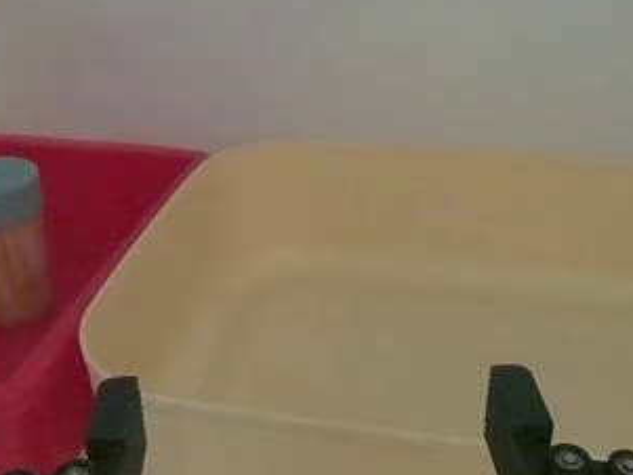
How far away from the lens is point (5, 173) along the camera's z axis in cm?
39.8

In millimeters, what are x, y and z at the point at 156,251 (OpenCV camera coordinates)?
(-72, 6, 368)

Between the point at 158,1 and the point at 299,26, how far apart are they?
0.087m

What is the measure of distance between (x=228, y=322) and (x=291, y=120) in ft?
0.474

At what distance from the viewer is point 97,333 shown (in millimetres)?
303

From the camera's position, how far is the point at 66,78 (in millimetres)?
522

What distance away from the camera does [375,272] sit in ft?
1.567

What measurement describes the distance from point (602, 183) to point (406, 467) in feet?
0.820

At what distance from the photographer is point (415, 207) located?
0.471 m

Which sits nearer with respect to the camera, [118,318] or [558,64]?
[118,318]

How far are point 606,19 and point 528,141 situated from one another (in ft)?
0.266

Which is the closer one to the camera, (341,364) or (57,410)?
(57,410)

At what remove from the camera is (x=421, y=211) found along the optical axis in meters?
0.471

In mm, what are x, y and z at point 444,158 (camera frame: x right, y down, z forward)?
(71, -44, 461)

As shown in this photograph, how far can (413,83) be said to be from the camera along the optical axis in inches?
19.44

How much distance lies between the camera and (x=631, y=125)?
48.6 cm

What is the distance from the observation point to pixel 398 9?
0.476 meters

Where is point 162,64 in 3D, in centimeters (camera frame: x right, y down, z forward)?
(-9.6, -10.9, 51.0)

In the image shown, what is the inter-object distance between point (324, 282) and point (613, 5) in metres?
0.221

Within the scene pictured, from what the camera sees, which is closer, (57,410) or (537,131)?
(57,410)

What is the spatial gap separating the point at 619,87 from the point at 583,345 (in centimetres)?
15.5
